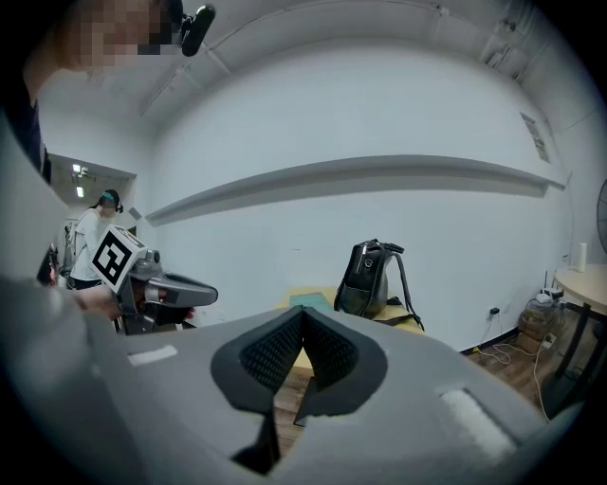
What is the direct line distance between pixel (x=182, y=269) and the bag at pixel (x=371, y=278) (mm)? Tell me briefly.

Roughly 1800 millimetres.

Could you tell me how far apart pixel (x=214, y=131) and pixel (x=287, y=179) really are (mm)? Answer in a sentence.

I get 813 millimetres.

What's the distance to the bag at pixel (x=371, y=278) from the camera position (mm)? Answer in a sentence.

That's 426 millimetres.

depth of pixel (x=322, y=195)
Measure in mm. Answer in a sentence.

It's 855 millimetres away.

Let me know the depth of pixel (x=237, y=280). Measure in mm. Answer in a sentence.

The camera is 1063 millimetres from pixel (x=237, y=280).

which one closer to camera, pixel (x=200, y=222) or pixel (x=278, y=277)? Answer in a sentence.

Pixel (x=278, y=277) sits closer.

